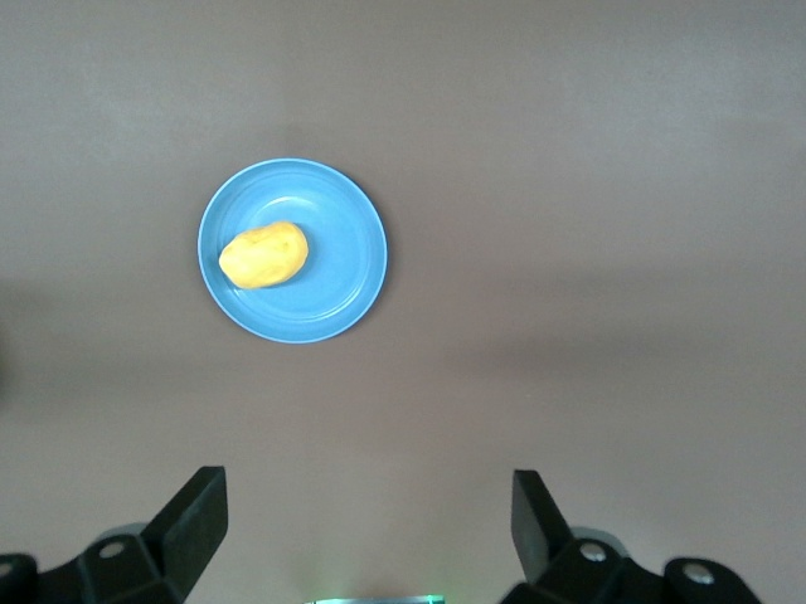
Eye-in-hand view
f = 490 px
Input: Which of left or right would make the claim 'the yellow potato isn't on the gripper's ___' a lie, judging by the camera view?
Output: left
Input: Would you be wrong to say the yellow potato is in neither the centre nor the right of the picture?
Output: no
